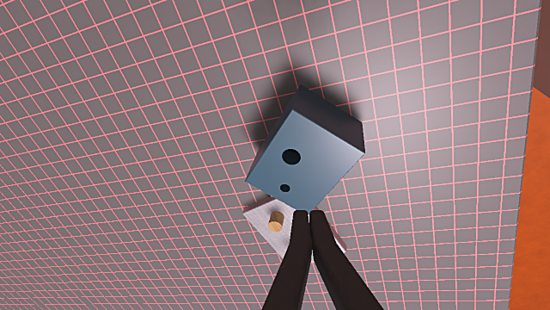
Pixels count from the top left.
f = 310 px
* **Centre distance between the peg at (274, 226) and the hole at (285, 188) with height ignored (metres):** 0.06
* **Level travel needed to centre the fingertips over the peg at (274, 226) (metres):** 0.12
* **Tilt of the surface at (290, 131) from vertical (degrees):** 90
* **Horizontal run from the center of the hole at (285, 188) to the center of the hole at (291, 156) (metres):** 0.03
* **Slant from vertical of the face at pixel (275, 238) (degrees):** 90
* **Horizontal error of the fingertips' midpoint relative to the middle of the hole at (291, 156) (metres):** 0.03
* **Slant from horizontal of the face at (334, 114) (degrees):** 90
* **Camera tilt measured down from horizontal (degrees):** 56
